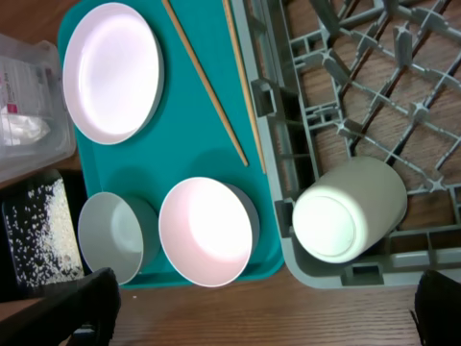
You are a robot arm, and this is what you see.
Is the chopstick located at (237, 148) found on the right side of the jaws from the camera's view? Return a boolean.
false
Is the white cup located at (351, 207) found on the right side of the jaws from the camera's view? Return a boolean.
true
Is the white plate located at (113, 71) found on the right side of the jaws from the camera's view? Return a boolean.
false
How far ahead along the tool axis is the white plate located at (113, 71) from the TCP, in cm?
Roughly 37.9 centimetres ahead of the tips.
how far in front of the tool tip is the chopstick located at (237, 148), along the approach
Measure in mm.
Something like 265 millimetres.
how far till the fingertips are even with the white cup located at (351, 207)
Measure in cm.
10.3 centimetres or so.
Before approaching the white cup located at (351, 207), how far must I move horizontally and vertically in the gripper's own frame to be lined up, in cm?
Shift 5.4 centimetres right and 3.4 centimetres down.
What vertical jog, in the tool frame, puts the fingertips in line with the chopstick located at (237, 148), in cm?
It's 5.4 centimetres down in the gripper's frame.
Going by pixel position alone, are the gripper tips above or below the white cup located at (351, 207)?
In the 2D image, the gripper tips are below the white cup located at (351, 207).
